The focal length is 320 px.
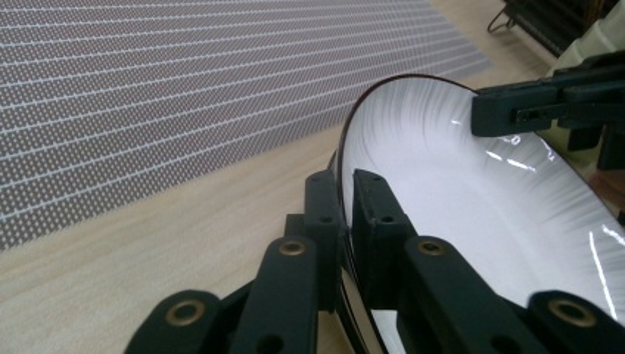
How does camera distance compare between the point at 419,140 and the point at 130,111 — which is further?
the point at 419,140

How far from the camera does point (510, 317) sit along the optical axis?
0.047 m

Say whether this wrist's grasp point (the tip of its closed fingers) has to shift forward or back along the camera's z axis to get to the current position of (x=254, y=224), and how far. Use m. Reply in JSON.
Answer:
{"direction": "forward", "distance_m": 0.037}

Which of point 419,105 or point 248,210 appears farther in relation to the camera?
point 419,105

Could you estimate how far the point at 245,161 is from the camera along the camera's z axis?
0.167 metres

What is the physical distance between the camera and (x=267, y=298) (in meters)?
0.056

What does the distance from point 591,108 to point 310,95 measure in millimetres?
153

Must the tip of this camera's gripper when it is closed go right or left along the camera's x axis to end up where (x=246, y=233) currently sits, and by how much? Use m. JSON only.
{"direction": "left", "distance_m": 0.040}

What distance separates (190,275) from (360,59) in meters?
0.207

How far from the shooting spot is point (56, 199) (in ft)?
0.412

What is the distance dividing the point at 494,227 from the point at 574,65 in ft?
0.595

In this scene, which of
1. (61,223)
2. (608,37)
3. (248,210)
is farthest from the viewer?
(608,37)

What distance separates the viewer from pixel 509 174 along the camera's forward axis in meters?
0.195

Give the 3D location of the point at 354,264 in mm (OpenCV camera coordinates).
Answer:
(11, 23, 84)

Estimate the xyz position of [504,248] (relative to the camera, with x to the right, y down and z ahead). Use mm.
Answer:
(109, 41, 181)

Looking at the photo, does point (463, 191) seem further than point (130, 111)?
Yes

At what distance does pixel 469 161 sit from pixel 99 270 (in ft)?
0.639

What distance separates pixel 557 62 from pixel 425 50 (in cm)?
11.5

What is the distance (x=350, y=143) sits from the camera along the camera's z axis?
6.06 inches

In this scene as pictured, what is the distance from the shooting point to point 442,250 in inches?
2.62

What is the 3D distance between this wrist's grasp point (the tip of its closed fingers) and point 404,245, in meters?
0.046

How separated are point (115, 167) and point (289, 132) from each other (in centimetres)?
9.1

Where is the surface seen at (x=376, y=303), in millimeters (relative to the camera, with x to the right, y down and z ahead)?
(16, 31, 79)

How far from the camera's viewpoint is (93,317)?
0.363ft

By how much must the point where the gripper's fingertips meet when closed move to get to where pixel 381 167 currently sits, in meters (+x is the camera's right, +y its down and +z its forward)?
(0.026, -0.012, 0.055)

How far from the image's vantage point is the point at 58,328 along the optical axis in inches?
4.16

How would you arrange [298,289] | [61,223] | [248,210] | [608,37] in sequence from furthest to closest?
1. [608,37]
2. [248,210]
3. [61,223]
4. [298,289]
